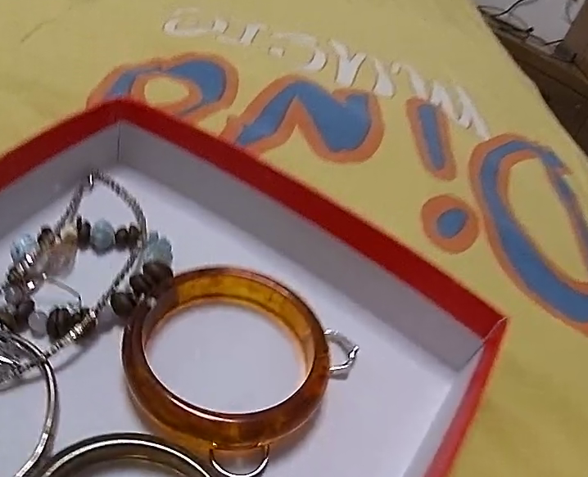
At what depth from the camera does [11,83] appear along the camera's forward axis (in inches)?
10.99

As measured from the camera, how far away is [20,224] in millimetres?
205

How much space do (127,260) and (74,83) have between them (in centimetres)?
15.7

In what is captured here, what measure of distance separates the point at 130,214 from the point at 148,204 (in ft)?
0.04

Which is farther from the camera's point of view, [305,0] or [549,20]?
[549,20]

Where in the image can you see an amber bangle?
(226, 364)

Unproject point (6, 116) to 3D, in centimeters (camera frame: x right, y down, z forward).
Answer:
(-16.0, -8.0, 25.4)

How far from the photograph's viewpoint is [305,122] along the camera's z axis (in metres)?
0.31

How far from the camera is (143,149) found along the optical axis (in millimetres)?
240

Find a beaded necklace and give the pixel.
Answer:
(91, 273)

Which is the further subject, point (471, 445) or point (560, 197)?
point (560, 197)

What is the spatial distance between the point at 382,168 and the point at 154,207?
0.13 m

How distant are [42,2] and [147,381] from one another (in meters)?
0.42

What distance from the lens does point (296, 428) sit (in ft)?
0.52

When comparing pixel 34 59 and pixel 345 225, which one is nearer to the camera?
pixel 345 225

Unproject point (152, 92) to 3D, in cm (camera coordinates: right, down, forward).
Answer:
(-8.5, -9.5, 30.0)

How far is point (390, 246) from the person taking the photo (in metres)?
0.20

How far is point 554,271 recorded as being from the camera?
0.28 metres

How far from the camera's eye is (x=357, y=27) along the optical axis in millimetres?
538
